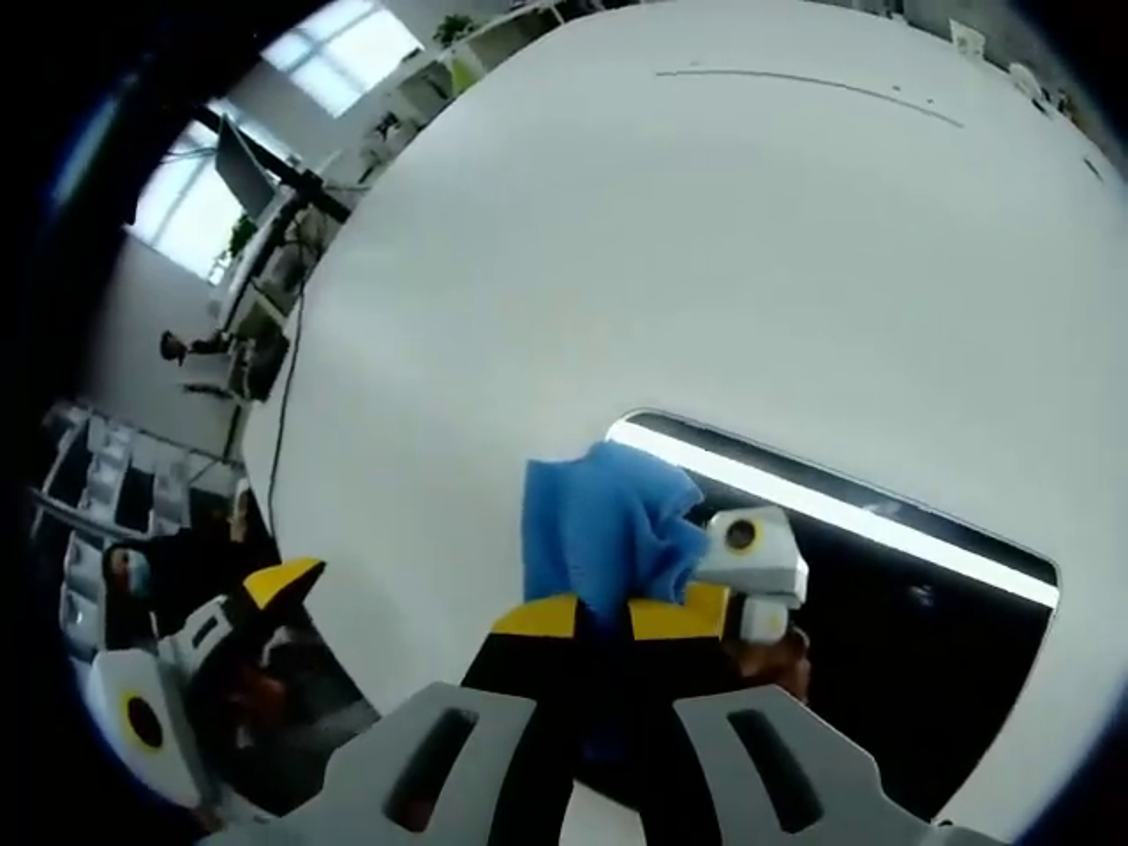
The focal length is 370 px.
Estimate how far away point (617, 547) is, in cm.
10.1
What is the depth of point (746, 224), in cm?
15.6
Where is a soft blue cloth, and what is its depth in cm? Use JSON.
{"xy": [608, 536], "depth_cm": 10.1}
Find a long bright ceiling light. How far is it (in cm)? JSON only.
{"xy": [718, 467], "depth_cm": 13.0}
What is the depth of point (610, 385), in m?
0.161
